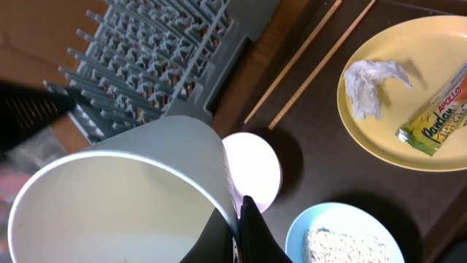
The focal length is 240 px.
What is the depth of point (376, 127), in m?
0.303
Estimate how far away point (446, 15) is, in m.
0.289
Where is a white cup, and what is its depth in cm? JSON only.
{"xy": [109, 207], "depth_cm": 11.9}
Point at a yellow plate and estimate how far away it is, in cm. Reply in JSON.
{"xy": [424, 42], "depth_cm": 29.2}
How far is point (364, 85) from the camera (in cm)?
29.7
